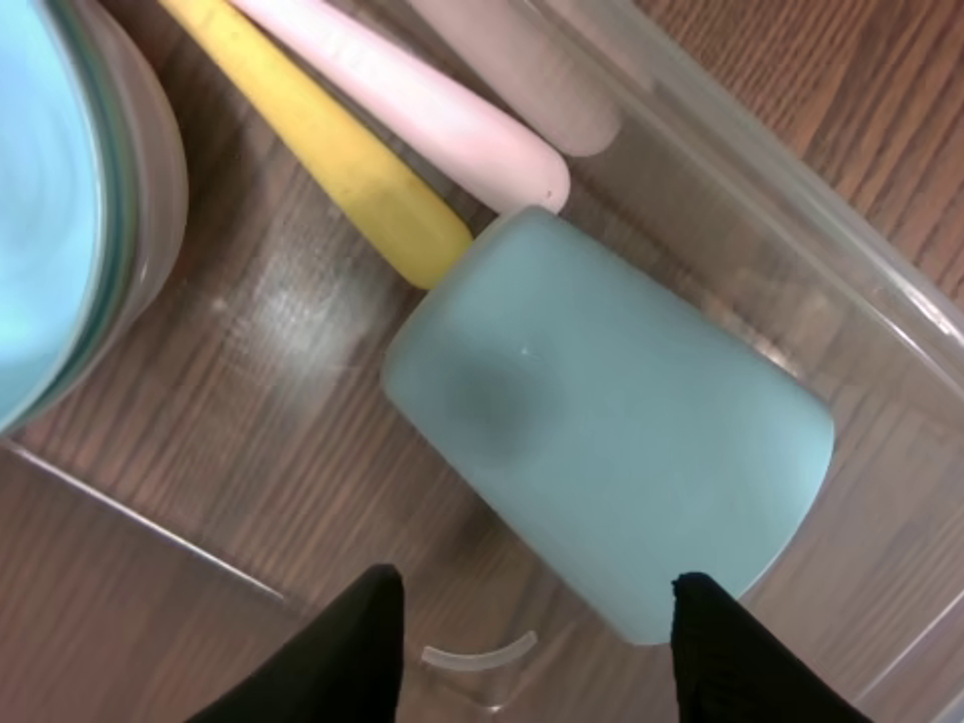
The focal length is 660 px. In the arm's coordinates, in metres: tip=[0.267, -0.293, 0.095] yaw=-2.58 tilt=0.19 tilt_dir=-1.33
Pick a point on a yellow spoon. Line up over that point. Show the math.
Yellow spoon: at (394, 209)
Where the gripper would land: (526, 475)
Gap right in the picture ≈ -0.032 m
Gap up in the picture ≈ 0.050 m
Picture right, in the arm's axes = (cos(yaw), sin(yaw)) = (cos(-2.58), sin(-2.58)) = (-0.846, -0.533)
Picture up, in the arm's axes = (-sin(yaw), cos(yaw)) = (0.533, -0.846)
Move = gap right * picture right + gap up * picture up = -0.032 * (-0.846, -0.533) + 0.050 * (0.533, -0.846) = (0.054, -0.025) m
New position = tip + move = (0.267, -0.293) + (0.054, -0.025) = (0.321, -0.318) m
Distance to move = sqrt(0.054^2 + (-0.025)^2) = 0.060 m
Lined up to begin with (within 0.02 m)? 0.060 >= 0.02, so no
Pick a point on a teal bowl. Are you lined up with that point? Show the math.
Teal bowl: at (7, 272)
Where the gripper would land: (526, 475)
Gap right in the picture ≈ -0.127 m
Gap up in the picture ≈ 0.035 m
Picture right, in the arm's axes = (cos(yaw), sin(yaw)) = (cos(-2.58), sin(-2.58)) = (-0.846, -0.533)
Picture up, in the arm's axes = (-sin(yaw), cos(yaw)) = (0.533, -0.846)
Move = gap right * picture right + gap up * picture up = -0.127 * (-0.846, -0.533) + 0.035 * (0.533, -0.846) = (0.126, 0.038) m
New position = tip + move = (0.267, -0.293) + (0.126, 0.038) = (0.393, -0.255) m
Distance to move = sqrt(0.126^2 + 0.038^2) = 0.132 m
Lined up (within 0.02 m)? 0.132 >= 0.02, so no
